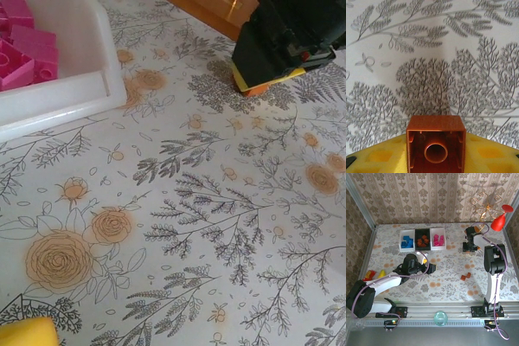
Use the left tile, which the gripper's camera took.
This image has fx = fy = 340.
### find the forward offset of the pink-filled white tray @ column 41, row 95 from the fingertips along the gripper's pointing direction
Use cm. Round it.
16 cm

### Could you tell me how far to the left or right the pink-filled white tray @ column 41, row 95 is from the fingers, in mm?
114 mm to the left

